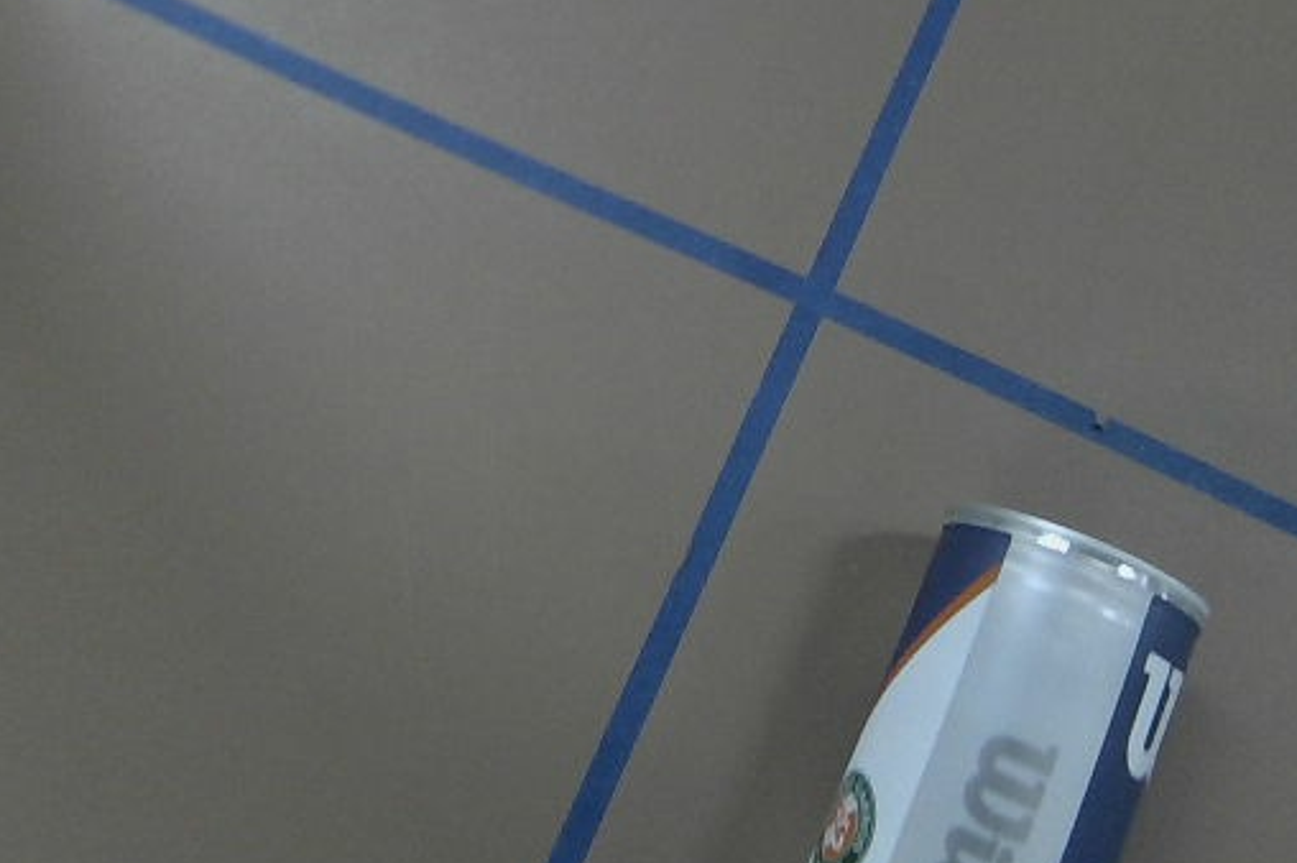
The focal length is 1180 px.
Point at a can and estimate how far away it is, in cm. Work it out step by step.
Position in the image: (966, 854)
Opposite edges: (864, 732), (1124, 833)
Apparent size = sqrt((1124 - 864)**2 + (833 - 732)**2) = 279 px
True size ~ 7.1 cm
Depth = focal length * true size / apparent size = 1180 * 7.1 / 279 = 30.0 cm
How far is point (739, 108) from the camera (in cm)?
40.8
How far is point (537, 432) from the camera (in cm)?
38.1
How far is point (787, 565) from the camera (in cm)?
37.7
